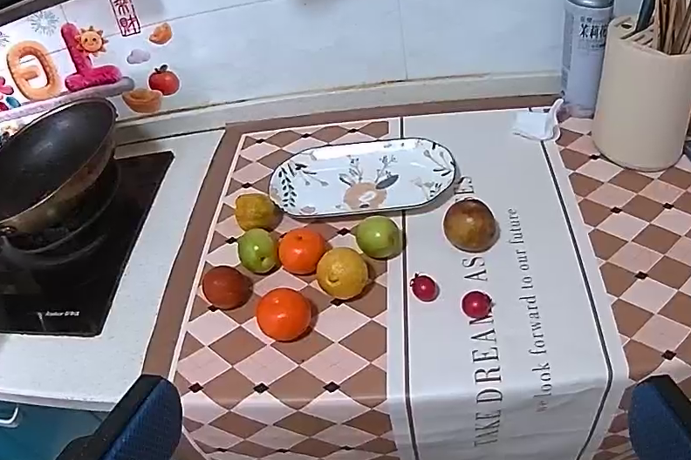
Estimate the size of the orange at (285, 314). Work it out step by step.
Physical size ≈ 7.2 cm
Endpoints: (261, 296), (309, 332)
Size in the image = √((309 − 261)² + (332 − 296)²) = 60 px
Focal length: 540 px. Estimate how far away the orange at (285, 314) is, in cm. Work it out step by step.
Distance = focal length × physical size / size in the image = 540 × 7.2 / 60 = 64.8 cm
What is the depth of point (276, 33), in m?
0.867
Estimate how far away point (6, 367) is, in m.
0.625
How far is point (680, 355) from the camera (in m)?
0.561
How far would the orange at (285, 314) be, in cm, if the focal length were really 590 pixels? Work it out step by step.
Distance = focal length × physical size / size in the image = 590 × 7.2 / 60 = 70.8 cm
